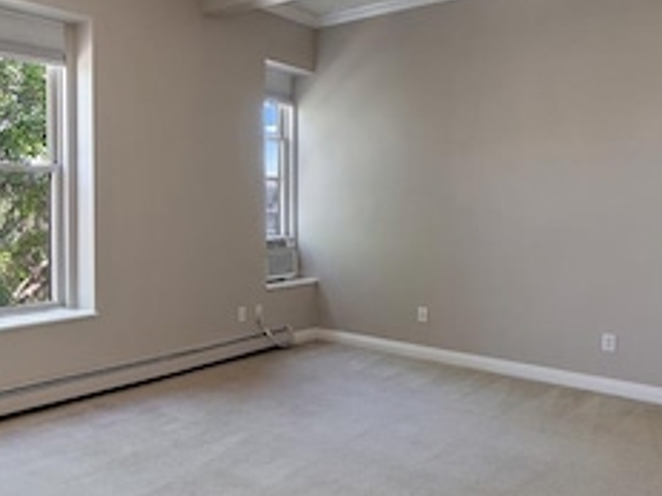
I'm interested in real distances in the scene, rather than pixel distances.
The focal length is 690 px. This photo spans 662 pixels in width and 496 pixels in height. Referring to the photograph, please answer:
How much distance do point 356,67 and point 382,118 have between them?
0.53 metres

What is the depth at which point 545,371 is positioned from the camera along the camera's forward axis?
18.3ft

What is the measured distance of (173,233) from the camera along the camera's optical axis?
491cm

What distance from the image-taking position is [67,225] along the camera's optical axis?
427 cm

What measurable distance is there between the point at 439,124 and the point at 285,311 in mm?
1968

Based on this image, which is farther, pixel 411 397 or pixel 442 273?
pixel 442 273

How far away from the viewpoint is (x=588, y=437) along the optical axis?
4.33m

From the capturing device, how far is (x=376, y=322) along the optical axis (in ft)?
20.7

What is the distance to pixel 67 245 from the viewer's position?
4280mm

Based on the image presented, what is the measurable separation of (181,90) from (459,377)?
2.86 meters

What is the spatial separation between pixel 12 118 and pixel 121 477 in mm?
2303

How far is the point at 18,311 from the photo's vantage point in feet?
13.2

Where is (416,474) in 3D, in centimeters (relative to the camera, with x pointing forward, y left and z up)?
(351, -31, -102)

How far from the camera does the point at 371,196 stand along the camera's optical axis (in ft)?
20.5

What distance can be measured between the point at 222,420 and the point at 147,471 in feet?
2.90

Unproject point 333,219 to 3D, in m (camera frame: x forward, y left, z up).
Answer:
(6.45, 0.07, 0.27)

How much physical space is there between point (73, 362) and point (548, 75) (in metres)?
3.90

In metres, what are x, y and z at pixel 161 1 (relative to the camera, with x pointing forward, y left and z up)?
(4.70, 1.22, 1.77)

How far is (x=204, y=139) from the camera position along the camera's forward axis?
517cm
